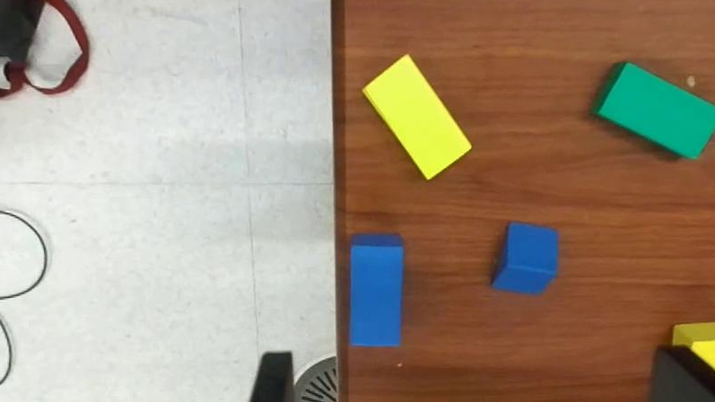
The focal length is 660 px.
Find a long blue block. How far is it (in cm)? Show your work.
Position in the image: (377, 249)
Endpoints: (375, 346), (377, 234)
Span in the image = sqrt((377 - 375)**2 + (346 - 234)**2) = 112 px
Real span ~ 6.2 cm
Depth = focal length * real span / span in the image = 660 * 6.2 / 112 = 36.5 cm
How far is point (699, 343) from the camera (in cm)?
36.8
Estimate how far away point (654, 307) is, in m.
0.391
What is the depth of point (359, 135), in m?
0.361
